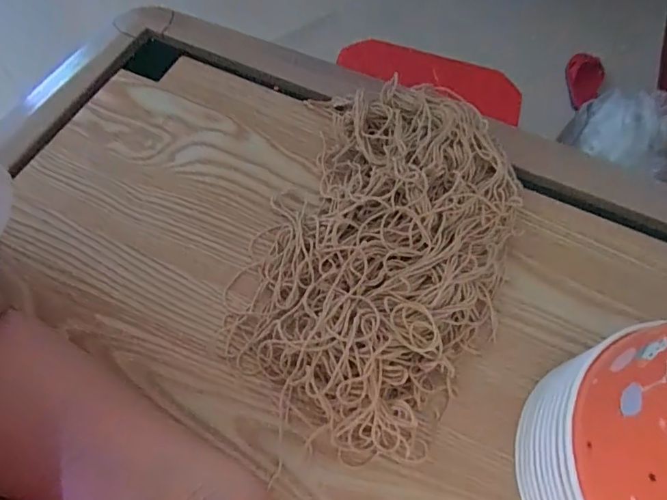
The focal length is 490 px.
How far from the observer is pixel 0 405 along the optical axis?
27.1cm

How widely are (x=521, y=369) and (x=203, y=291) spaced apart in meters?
0.240

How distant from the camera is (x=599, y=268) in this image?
399mm

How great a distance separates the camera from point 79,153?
0.425 meters

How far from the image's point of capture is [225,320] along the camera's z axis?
1.174 ft

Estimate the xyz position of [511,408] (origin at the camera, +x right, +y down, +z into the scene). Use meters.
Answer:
(0.123, 0.110, 0.340)

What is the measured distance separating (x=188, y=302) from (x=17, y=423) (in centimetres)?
13.0

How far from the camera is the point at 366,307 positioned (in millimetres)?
330

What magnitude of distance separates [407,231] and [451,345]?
3.38 inches

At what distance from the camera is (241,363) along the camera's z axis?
0.343 m

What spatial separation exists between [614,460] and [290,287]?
220 millimetres

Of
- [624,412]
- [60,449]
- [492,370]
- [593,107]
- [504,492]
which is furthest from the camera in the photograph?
[593,107]

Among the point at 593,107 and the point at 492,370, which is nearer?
the point at 492,370

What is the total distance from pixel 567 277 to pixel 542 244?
0.107ft

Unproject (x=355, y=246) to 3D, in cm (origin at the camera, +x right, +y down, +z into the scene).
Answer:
(1.5, -0.3, 34.8)

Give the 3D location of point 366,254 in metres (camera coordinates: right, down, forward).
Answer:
(0.024, 0.003, 0.351)

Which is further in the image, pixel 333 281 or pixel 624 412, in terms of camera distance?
pixel 333 281

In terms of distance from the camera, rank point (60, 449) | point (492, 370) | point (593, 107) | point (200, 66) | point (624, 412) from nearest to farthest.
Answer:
point (624, 412), point (60, 449), point (492, 370), point (200, 66), point (593, 107)

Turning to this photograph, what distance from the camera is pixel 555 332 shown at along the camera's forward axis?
0.370 metres

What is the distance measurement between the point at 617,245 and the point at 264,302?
0.963 ft

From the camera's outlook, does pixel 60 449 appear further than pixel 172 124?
No

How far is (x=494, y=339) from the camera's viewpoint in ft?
1.189

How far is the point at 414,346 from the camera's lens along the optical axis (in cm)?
32.5
